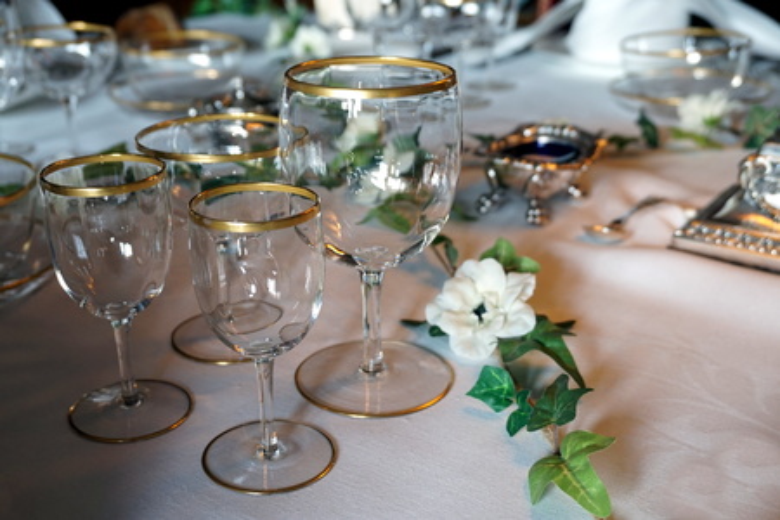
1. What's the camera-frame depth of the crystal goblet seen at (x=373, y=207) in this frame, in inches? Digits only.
25.4
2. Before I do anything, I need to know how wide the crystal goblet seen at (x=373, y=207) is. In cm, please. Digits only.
7.4
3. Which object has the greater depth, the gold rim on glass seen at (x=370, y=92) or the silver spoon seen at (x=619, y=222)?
silver spoon
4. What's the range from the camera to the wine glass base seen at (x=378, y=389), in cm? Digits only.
68.4
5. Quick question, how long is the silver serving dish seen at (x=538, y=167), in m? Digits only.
0.092
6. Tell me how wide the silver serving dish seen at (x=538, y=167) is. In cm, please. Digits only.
6.3
